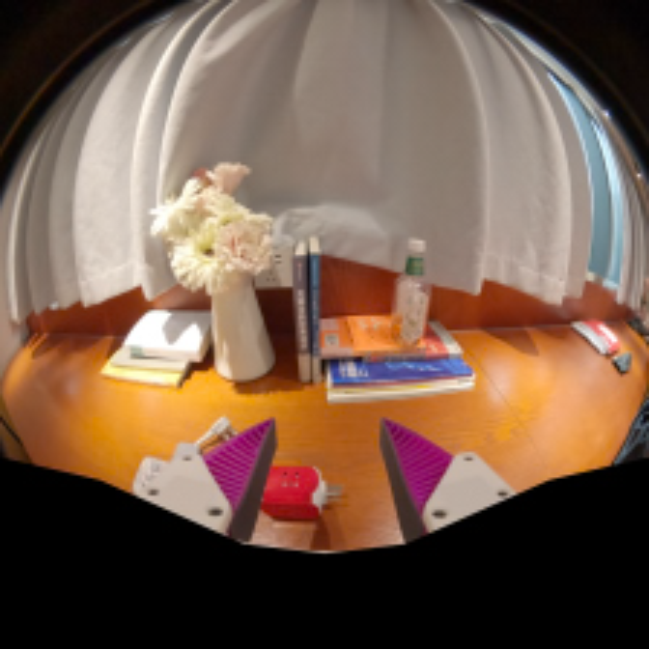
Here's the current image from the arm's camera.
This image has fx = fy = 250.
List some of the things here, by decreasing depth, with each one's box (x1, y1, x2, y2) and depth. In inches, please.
orange book: [322, 316, 464, 362]; 20.0 in
white power strip: [255, 243, 293, 290]; 20.0 in
white book: [125, 310, 212, 362]; 19.3 in
white book: [110, 348, 191, 371]; 18.6 in
blue book: [330, 356, 475, 388]; 17.8 in
white vase: [212, 278, 275, 382]; 17.7 in
yellow notepad: [101, 359, 185, 388]; 17.4 in
clear glass bottle: [391, 238, 432, 348]; 17.3 in
upright book: [293, 240, 313, 382]; 14.3 in
red power adapter: [261, 466, 342, 522]; 8.5 in

